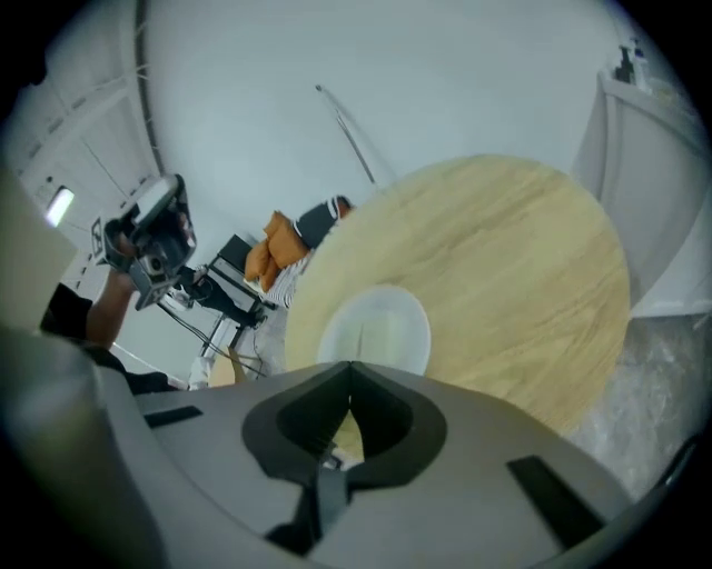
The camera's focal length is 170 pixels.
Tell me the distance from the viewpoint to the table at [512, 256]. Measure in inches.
About 5.3 in from the camera.

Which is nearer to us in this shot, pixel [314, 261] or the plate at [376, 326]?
The plate at [376, 326] is closer.

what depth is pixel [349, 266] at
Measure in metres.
0.310 m or so.

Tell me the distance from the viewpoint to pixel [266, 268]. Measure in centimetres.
It's about 150.7 cm away.

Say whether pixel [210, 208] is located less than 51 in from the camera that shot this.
no

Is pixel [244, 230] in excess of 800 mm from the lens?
yes

